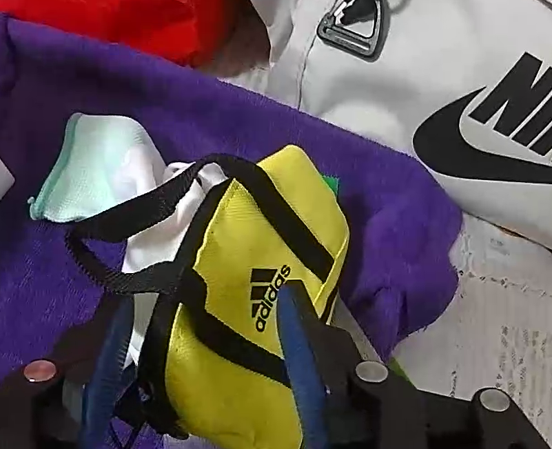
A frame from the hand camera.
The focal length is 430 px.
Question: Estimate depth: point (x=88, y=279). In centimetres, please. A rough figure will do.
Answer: 18 centimetres.

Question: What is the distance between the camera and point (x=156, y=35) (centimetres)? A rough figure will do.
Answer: 23 centimetres.

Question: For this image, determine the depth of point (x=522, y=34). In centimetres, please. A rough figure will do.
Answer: 16 centimetres.

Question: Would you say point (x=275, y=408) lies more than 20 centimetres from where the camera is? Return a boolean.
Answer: False

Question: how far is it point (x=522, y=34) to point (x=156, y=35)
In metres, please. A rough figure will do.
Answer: 0.20 metres.

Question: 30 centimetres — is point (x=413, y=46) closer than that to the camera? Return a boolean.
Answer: True

